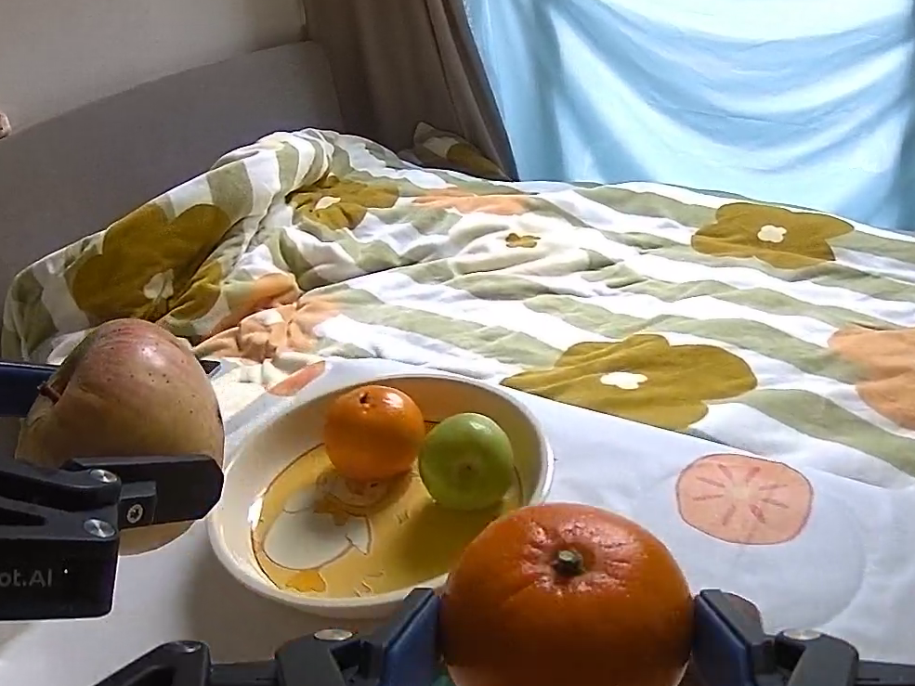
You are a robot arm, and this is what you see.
Pushing the green apple to the large orange at column 564, row 623 moves it, in depth from the camera, closer
The vertical direction in the picture that takes the green apple to the large orange at column 564, row 623 is down.
